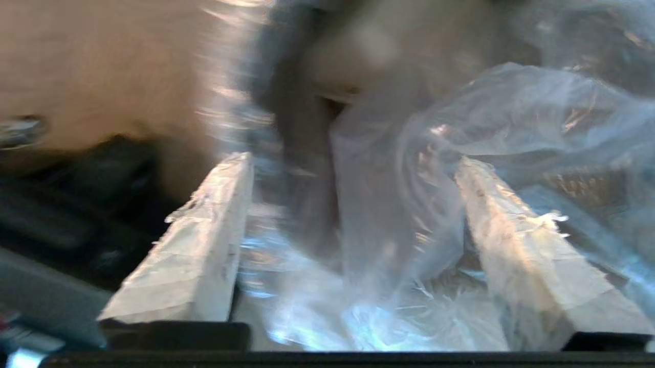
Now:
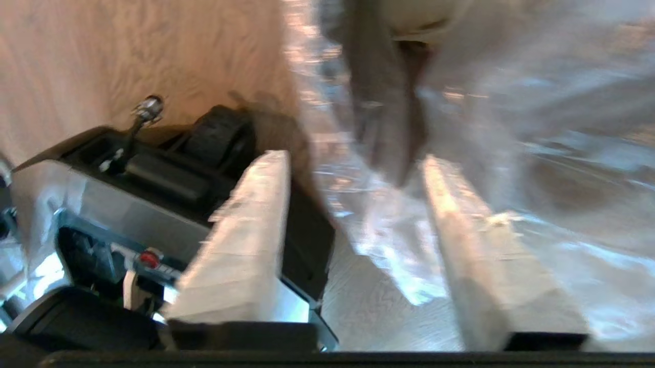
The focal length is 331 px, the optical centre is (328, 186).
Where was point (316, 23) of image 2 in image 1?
[246, 95]
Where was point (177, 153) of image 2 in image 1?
[54, 187]
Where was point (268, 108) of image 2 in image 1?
[180, 144]
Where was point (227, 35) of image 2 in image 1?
[140, 61]
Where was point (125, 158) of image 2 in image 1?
out of view
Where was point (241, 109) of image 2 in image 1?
[145, 141]
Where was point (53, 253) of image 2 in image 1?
out of view
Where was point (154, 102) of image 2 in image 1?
[35, 124]
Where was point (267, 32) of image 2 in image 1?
[187, 66]
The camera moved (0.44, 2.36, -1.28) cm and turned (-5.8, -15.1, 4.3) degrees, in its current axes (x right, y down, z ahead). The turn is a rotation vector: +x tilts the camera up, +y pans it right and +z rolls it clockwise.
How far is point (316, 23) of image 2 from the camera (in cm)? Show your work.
In image 1: (246, 95)
Lens distortion: small
Without the rotation = (246, 95) rotated by (5.8, 15.1, -4.3) degrees = (326, 65)
Shift in y = 65 - 23 = 42 px
Pixels from centre = 65 - 186 = -121 px
Depth = (focal length * move down - pixels from centre * move ahead) / shift = (331 * 2.36 - (-121) * (-1.28)) / 42 = (781.16 - 154.88) / 42 = 626.28 / 42 = 14.9 cm
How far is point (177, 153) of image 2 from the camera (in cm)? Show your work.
In image 1: (54, 187)
Lens distortion: small
Without the rotation = (54, 187) rotated by (5.8, 15.1, -4.3) degrees = (176, 170)
Shift in y = 170 - 153 = 17 px
Pixels from centre = 170 - 186 = -16 px
Depth = (focal length * move down - pixels from centre * move ahead) / shift = (331 * 2.36 - (-16) * (-1.28)) / 17 = (781.16 - 20.48) / 17 = 760.68 / 17 = 44.7 cm
